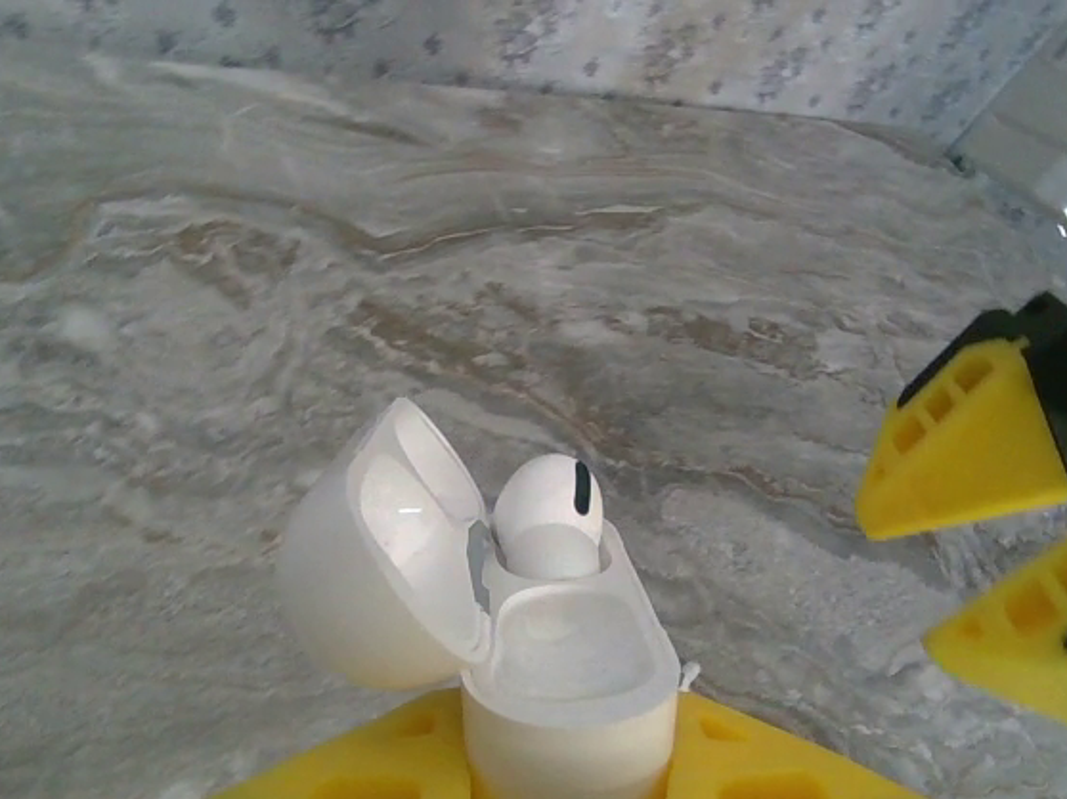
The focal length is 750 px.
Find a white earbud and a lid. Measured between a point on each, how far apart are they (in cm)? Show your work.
White earbud: at (551, 507), depth ≈ 9.4 cm
Lid: at (385, 543), depth ≈ 6.3 cm
Gap in the image plane ≈ 1.4 cm
Depth gap = 9.4 − 6.3 = 3.1 cm
Straight-line distance = √(gap in the image plane² + depth gap²) = √(1.4² + 3.1²) = 3.4 cm
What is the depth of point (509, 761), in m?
0.066
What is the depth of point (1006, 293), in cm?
59.7
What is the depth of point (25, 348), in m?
0.260
